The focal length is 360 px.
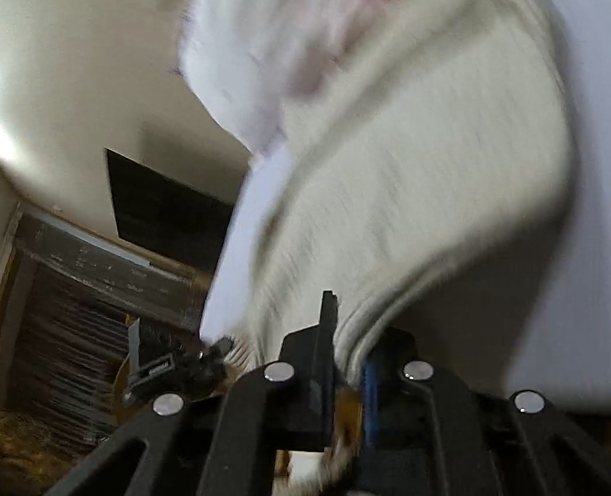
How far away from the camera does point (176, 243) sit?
5.899 ft

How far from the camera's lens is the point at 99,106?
3.637ft

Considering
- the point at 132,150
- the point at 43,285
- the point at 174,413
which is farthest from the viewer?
the point at 43,285

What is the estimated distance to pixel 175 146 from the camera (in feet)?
4.096

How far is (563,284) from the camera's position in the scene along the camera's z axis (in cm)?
12.7

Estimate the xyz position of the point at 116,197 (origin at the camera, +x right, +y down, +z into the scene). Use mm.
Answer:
(-843, -205, 1434)

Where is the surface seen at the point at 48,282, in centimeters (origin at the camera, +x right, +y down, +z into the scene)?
(-296.8, 45.3, 335.8)

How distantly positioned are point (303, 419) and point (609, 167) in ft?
0.513

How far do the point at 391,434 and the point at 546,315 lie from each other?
0.109 m

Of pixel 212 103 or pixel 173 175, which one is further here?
pixel 173 175

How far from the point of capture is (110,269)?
121.01 inches

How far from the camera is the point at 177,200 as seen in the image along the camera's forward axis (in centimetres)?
132.1

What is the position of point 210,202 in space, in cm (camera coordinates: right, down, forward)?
(-34.8, -15.9, 127.6)

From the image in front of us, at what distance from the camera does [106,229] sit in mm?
2686

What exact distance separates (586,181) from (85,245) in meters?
3.654

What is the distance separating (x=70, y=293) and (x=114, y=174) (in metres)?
3.094

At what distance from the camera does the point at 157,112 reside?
107.6cm

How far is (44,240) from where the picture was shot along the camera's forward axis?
2.837 meters

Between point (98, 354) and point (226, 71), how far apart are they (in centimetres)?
404.9

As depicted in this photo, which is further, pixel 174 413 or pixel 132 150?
pixel 132 150

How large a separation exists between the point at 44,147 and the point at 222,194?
1144mm

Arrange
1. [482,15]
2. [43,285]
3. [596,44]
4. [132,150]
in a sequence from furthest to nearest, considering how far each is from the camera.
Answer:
[43,285], [132,150], [482,15], [596,44]

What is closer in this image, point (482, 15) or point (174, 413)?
point (174, 413)
